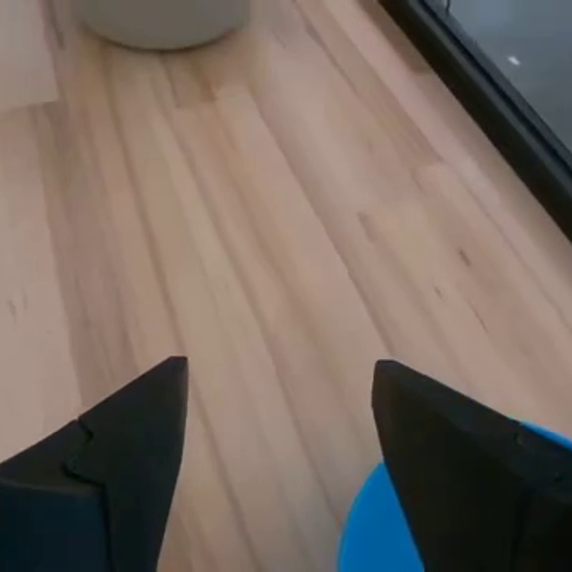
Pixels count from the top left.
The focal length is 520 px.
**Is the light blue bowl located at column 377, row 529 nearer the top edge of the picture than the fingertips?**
no

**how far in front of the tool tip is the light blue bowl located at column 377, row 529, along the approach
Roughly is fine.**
54 millimetres

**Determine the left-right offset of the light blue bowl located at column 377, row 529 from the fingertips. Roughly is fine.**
40 millimetres right

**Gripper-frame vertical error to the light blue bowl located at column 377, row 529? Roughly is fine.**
98 millimetres down

